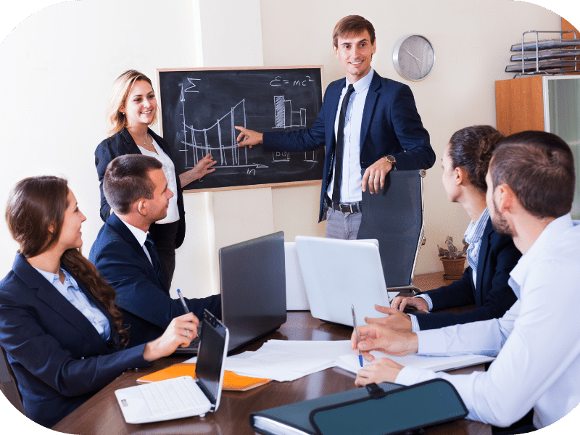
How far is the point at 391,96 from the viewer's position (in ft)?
9.64

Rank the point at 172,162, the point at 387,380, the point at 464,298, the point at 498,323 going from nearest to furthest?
the point at 387,380 < the point at 498,323 < the point at 464,298 < the point at 172,162

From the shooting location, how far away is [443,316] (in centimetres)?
187

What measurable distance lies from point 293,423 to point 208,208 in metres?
1.85

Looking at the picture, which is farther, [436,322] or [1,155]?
[1,155]

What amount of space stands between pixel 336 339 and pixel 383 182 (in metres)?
1.08

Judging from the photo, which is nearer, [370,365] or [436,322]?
[370,365]

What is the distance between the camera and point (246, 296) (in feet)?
6.06

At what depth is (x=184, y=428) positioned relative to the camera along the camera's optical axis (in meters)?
1.33

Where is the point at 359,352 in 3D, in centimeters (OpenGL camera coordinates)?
(18, -36, -171)

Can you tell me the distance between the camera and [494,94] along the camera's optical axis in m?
3.22

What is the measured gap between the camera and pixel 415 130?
2951 millimetres

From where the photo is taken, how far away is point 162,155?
2.92 meters

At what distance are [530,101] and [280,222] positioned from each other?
1.38m

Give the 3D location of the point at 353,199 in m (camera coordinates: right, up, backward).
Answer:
(0.29, 0.08, -2.90)

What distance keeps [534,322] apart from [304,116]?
6.79ft

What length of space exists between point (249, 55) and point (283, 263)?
1.27 m

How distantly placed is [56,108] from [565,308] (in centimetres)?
205

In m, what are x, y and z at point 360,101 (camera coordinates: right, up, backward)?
(0.32, 0.53, -2.94)

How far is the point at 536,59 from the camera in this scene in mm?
3118

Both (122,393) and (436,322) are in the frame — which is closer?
(122,393)

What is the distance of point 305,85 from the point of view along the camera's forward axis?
10.4 feet

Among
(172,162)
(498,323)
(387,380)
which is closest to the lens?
(387,380)
